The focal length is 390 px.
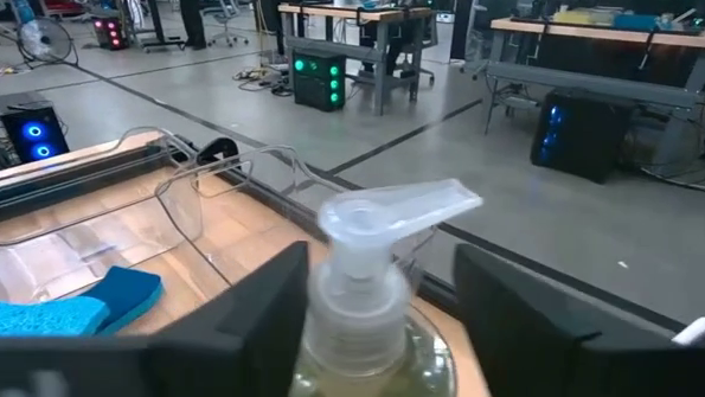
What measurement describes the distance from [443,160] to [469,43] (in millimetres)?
2591

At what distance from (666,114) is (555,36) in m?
0.837

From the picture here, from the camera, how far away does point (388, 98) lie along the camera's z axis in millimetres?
3949

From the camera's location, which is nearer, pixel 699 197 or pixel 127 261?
pixel 127 261

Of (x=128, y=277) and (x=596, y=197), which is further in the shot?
(x=596, y=197)

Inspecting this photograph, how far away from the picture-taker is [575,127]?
243.1 centimetres

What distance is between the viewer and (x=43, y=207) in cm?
54.2

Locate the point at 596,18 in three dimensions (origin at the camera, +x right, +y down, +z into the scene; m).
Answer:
(1.522, -1.122, 2.398)

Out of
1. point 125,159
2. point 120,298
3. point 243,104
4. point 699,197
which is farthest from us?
point 243,104

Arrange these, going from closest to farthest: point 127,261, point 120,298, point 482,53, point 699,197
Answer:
1. point 120,298
2. point 127,261
3. point 699,197
4. point 482,53

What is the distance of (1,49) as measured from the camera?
509.6 centimetres

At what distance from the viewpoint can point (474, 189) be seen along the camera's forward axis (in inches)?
92.75

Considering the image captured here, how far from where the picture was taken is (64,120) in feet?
10.675

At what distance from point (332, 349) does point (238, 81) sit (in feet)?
15.596

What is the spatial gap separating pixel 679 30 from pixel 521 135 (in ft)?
3.744

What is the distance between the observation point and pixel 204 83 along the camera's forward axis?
14.348ft

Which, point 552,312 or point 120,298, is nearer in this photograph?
point 552,312

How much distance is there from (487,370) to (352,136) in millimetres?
3025

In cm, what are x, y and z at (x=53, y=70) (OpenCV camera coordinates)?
(-383.2, -164.1, 478.1)

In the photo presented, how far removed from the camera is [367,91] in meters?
4.093

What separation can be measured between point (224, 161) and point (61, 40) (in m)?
6.248

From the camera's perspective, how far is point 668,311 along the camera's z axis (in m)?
1.518

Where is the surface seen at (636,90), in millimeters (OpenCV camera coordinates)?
(1679, -636, 2276)
